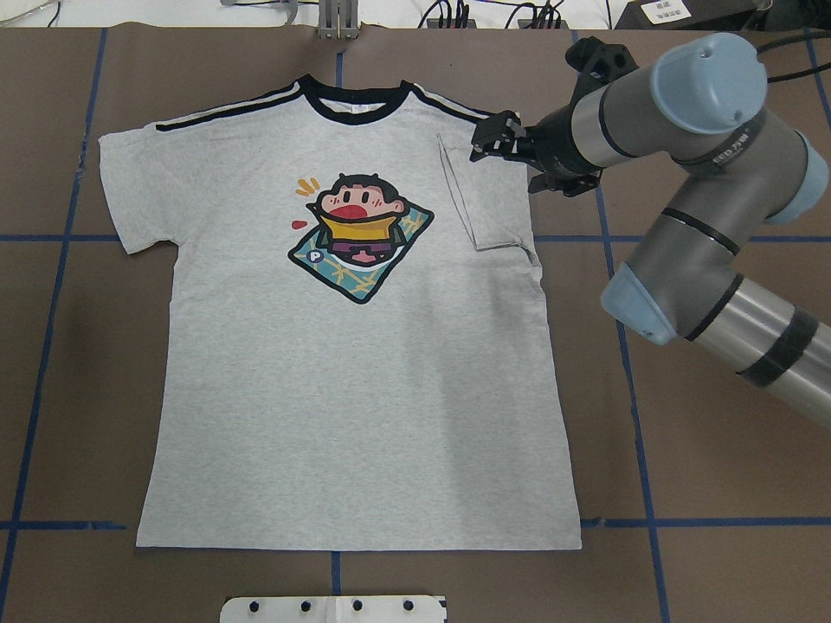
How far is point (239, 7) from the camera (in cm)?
119.9
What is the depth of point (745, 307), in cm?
52.5
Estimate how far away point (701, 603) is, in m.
0.733
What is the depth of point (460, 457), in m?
0.785
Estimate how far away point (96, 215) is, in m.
0.907
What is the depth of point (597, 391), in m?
0.822
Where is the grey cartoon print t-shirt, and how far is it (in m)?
(352, 348), 0.833 m
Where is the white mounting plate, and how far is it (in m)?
(388, 608), 0.711 m
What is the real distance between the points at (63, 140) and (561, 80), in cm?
81.4
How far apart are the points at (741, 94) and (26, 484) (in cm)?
86.7
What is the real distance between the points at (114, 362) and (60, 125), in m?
0.422
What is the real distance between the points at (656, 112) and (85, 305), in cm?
74.1
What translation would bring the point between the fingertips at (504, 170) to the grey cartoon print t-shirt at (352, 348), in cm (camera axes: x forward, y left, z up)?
5.8, 19.4, -23.2
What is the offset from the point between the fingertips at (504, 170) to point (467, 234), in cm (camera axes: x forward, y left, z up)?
12.5, 2.3, -6.7
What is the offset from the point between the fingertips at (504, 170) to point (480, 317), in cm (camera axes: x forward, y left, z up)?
8.0, 1.3, -19.0
